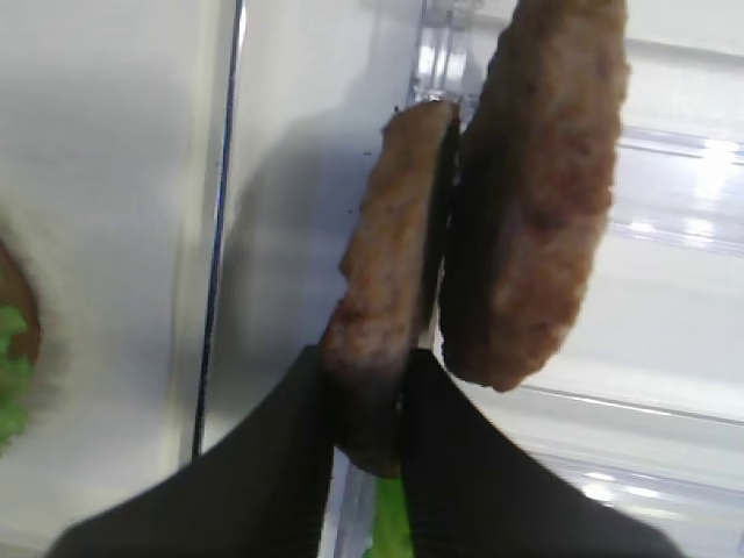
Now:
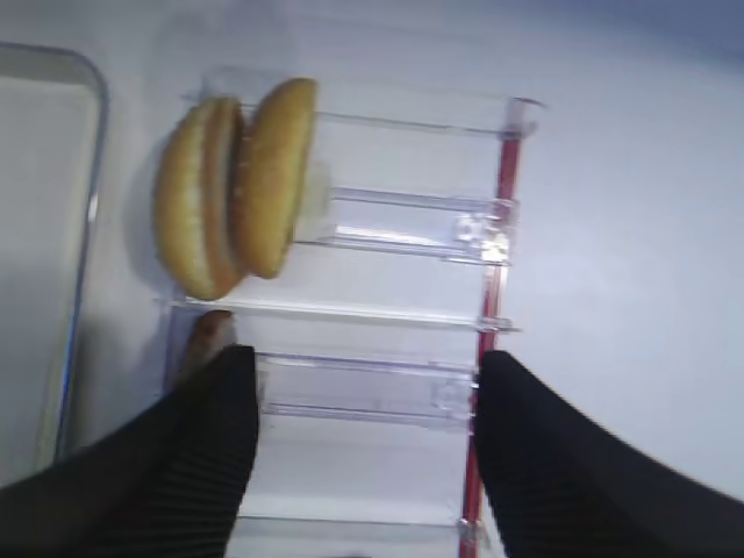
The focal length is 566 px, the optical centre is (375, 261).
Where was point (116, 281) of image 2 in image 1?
out of view
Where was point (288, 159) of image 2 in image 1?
out of view
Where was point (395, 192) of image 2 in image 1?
out of view
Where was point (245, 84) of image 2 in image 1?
out of view
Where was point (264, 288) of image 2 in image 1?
out of view
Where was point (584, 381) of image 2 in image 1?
out of view
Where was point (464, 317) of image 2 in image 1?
out of view
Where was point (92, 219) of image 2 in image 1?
out of view
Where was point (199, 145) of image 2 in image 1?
out of view
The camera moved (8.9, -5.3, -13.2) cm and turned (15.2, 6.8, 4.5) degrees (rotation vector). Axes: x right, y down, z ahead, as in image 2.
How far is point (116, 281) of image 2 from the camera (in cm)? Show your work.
Same point in image 1: out of view, so can't triangulate
Depth ≈ 32.2 cm
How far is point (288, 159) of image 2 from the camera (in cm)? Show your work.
Same point in image 1: out of view, so can't triangulate
Depth ≈ 24.4 cm
